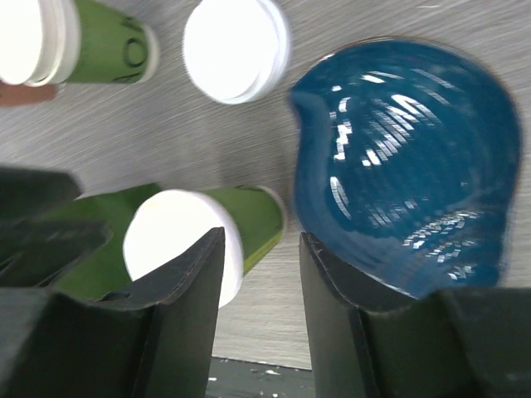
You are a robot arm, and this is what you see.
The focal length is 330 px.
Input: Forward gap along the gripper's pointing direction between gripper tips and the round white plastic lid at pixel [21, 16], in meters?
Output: 0.168
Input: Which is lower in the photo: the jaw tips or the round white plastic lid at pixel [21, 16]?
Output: the jaw tips
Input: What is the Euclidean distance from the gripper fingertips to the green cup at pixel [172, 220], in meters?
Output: 0.086
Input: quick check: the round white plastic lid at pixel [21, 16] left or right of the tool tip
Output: left
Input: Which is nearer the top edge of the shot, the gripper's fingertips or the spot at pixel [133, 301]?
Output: the gripper's fingertips
